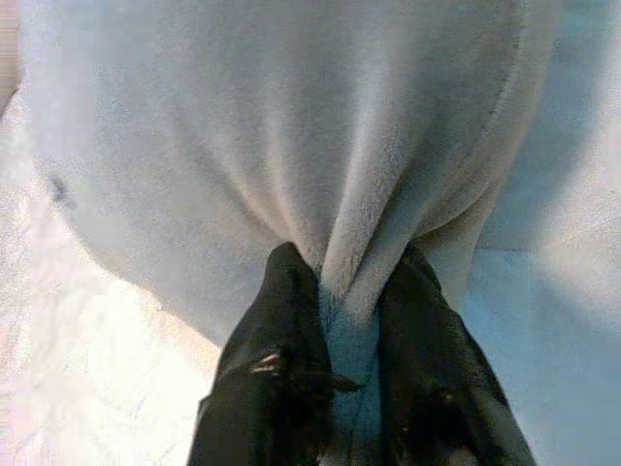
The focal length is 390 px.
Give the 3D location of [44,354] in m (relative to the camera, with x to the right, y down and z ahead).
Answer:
(-0.267, 0.124, 0.404)

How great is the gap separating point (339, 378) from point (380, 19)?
0.196 ft

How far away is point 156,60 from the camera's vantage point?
0.270 ft

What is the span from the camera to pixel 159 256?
11.8 centimetres

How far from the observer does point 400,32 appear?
6.5cm

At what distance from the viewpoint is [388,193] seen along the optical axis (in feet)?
0.23

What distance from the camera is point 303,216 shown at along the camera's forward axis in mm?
79

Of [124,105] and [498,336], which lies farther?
[498,336]

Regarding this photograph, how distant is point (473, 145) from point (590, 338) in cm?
8.6

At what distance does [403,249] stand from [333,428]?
0.03 metres

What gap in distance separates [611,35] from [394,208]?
0.337ft

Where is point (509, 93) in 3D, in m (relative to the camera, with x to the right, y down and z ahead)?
(0.038, -0.026, 0.072)

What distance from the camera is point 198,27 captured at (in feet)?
0.25

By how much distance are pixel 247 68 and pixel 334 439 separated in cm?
6.7

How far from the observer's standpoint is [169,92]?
0.08 m

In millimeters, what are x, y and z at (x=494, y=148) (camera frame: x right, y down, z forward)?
(37, -16, 77)

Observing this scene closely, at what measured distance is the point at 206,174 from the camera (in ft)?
0.30

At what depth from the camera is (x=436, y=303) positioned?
0.218 feet

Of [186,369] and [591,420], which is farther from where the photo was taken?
[186,369]

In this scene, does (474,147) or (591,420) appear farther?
(591,420)

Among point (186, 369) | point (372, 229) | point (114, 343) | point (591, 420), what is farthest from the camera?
point (114, 343)

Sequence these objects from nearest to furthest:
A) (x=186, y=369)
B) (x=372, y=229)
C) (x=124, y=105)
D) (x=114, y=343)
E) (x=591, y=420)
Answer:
1. (x=372, y=229)
2. (x=124, y=105)
3. (x=591, y=420)
4. (x=186, y=369)
5. (x=114, y=343)
